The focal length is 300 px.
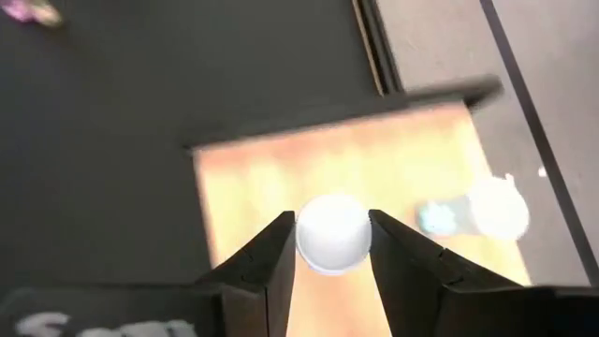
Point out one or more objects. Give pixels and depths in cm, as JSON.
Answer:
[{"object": "shelf", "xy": [356, 160], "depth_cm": 20.4}]

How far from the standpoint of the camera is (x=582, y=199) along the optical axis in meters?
1.375

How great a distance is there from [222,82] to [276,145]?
0.203 meters

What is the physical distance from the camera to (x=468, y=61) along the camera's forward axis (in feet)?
4.873

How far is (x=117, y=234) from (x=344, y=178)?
253 millimetres

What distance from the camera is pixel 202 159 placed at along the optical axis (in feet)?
0.628

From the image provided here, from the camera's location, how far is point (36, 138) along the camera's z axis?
12.66 inches

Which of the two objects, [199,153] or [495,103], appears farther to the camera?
[495,103]

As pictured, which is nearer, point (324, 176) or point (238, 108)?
point (324, 176)

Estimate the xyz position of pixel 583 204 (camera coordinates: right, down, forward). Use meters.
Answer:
(1.291, 0.158, 1.370)

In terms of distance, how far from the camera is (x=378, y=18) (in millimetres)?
395

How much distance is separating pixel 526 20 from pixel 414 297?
2100 millimetres

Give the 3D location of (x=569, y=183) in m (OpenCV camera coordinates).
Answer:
(1.245, 0.060, 1.389)

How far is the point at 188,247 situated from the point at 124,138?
0.463ft

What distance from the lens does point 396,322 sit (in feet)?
0.260

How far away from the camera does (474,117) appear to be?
4.638 feet

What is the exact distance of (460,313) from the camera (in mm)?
53

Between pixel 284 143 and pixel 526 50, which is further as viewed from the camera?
pixel 526 50
